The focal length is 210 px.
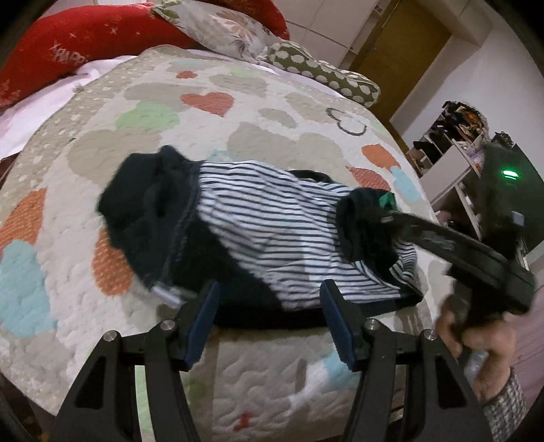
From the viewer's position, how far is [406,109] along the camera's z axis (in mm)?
2174

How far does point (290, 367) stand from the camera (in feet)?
0.44

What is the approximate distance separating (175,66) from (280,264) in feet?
1.60

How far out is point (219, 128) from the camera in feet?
0.83

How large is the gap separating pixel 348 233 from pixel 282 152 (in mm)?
139

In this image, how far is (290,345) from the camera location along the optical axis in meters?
0.14

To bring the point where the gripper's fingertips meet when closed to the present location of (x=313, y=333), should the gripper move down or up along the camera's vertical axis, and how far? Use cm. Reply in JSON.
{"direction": "down", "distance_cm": 5.1}

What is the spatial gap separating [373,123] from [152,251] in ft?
2.12

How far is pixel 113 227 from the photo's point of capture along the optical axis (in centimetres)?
11.5

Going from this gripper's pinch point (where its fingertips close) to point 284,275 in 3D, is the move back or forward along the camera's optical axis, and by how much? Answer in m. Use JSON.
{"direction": "forward", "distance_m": 0.028}

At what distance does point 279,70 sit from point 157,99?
0.46 metres

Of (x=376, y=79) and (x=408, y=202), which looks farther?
(x=376, y=79)

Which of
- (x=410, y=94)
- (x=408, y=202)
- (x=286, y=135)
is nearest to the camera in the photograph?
(x=286, y=135)

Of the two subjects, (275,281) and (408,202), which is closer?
(275,281)

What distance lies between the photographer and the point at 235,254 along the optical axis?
15.2cm

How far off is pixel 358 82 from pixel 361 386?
80.1cm

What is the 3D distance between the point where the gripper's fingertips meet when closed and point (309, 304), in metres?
0.04

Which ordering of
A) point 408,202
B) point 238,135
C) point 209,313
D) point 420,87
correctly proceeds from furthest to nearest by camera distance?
point 420,87, point 408,202, point 238,135, point 209,313

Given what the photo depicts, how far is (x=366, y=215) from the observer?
0.20m

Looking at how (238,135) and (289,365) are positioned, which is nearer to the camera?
(289,365)

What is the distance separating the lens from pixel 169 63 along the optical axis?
337 mm

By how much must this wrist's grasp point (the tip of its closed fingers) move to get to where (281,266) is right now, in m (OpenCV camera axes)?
(0.009, -0.004, 0.035)

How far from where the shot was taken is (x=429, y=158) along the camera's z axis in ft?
5.21

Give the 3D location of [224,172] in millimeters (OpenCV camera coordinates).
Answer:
(-40, -50, 177)

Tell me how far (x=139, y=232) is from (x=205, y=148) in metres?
0.14

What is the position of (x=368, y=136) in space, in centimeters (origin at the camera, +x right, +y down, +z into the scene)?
(23.1, -21.6, 41.9)

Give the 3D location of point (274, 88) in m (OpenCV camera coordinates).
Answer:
(0.009, -0.311, 0.392)
